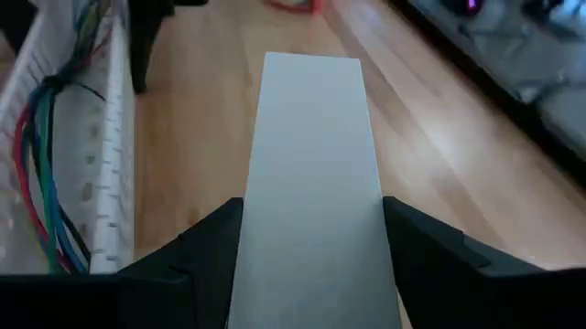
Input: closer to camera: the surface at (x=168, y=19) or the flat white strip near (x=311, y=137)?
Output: the flat white strip near (x=311, y=137)
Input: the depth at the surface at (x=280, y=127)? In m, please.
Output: 0.107m
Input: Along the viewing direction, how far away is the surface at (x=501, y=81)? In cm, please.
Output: 28.8cm
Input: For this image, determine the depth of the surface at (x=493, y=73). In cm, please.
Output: 29.5cm
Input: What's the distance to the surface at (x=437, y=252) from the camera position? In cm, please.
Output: 7.0cm
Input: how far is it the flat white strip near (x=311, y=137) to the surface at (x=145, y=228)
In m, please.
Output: 0.103m
